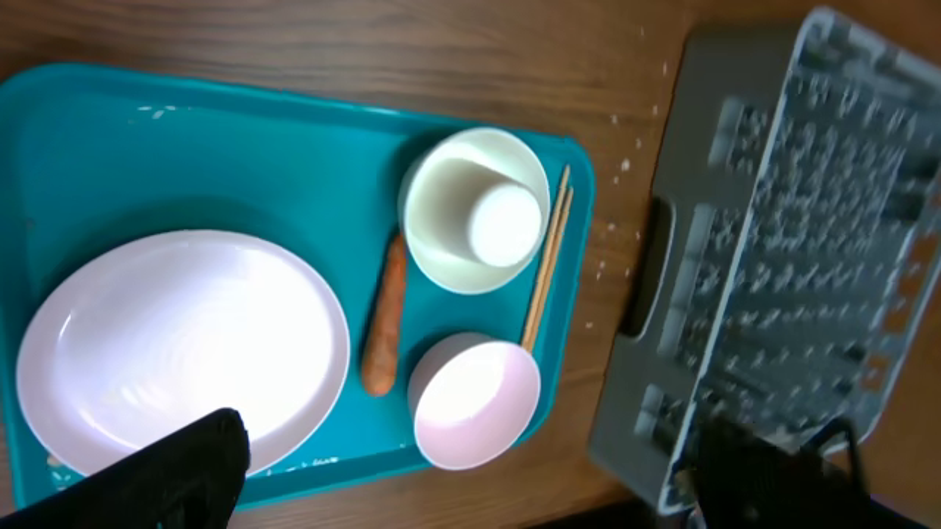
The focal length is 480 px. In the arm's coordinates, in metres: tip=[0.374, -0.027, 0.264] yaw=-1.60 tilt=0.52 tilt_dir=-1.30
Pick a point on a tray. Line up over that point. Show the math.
Tray: at (141, 153)
Where the gripper would land: (276, 205)
Error right in the picture ≈ -0.071 m
Error up in the picture ≈ 0.037 m
Picture right, in the arm's axes = (cos(yaw), sin(yaw)) = (cos(-1.60), sin(-1.60)) = (-0.029, -1.000)
Picture up, in the arm's axes = (-sin(yaw), cos(yaw)) = (1.000, -0.029)
Move = error right · picture right + error up · picture up = -0.071 · (-0.029, -1.000) + 0.037 · (1.000, -0.029) = (0.039, 0.070) m
Target = tip + move = (0.374, -0.027) + (0.039, 0.070) = (0.413, 0.043) m
Distance to move = √(0.039² + 0.070²) = 0.080 m
Lined up to begin with (within 0.02 m)? 0.080 ≥ 0.02, so no
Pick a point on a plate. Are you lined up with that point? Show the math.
Plate: at (191, 328)
Where the gripper would land: (276, 205)
Error right in the picture ≈ -0.061 m
Error up in the picture ≈ -0.077 m
Picture right, in the arm's axes = (cos(yaw), sin(yaw)) = (cos(-1.60), sin(-1.60)) = (-0.029, -1.000)
Picture up, in the arm's axes = (-sin(yaw), cos(yaw)) = (1.000, -0.029)
Move = error right · picture right + error up · picture up = -0.061 · (-0.029, -1.000) + (-0.077) · (1.000, -0.029) = (-0.075, 0.063) m
Target = tip + move = (0.374, -0.027) + (-0.075, 0.063) = (0.299, 0.036) m
Distance to move = √((-0.075)² + 0.063²) = 0.098 m
Lined up (within 0.02 m)? 0.098 ≥ 0.02, so no
